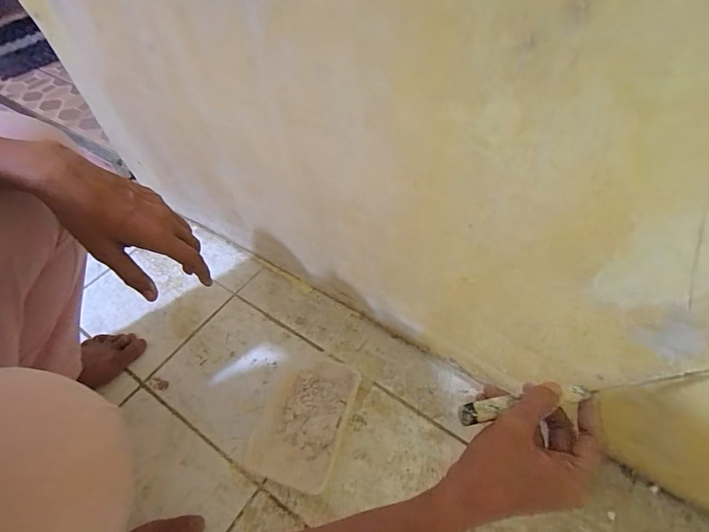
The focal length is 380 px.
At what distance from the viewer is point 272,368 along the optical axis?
594mm

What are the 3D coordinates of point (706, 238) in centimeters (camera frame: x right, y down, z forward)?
(23.4, -1.8, 25.2)

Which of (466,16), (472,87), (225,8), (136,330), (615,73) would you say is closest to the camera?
(615,73)

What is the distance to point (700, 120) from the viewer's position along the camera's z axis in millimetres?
214

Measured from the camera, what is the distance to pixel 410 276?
1.591 ft

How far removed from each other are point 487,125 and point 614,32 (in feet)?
0.293

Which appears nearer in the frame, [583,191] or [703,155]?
[703,155]

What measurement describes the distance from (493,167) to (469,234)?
8.5 centimetres

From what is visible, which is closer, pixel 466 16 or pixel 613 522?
pixel 466 16

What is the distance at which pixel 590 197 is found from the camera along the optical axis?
279mm

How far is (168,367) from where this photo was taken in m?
0.601

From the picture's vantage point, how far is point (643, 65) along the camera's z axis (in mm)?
214

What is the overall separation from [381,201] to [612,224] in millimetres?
210

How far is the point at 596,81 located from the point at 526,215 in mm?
115

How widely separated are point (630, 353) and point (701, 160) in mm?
208

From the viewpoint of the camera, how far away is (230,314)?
0.659 meters

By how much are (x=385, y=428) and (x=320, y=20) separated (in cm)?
49.6

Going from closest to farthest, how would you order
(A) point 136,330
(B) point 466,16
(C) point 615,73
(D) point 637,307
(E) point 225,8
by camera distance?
(C) point 615,73
(B) point 466,16
(D) point 637,307
(E) point 225,8
(A) point 136,330

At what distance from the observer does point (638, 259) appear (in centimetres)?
29.2

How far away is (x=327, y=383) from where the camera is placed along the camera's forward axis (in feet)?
1.882

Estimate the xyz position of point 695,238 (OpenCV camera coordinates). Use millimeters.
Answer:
(230, -19, 256)

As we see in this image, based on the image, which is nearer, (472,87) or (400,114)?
(472,87)

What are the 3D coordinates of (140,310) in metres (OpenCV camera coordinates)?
(-0.380, 0.079, 0.671)
